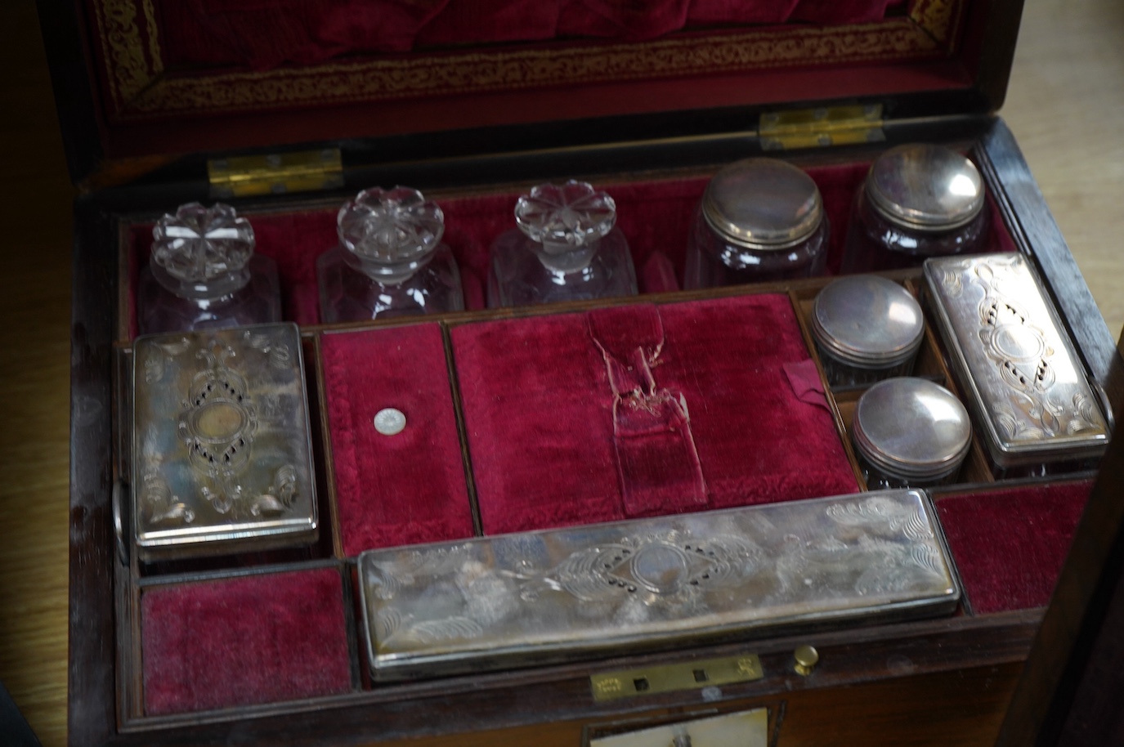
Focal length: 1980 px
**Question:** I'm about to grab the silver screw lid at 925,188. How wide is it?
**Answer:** It's about 4.0 centimetres across.

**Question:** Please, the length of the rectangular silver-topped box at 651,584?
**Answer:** It comes to about 17.0 centimetres.

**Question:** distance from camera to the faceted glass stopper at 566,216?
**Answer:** Its depth is about 67.4 centimetres.

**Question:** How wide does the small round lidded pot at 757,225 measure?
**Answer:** I'd say 5.0 centimetres.

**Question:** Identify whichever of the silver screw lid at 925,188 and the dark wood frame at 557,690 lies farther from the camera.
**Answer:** Probably the silver screw lid.

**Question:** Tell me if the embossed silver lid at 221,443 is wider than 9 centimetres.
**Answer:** no

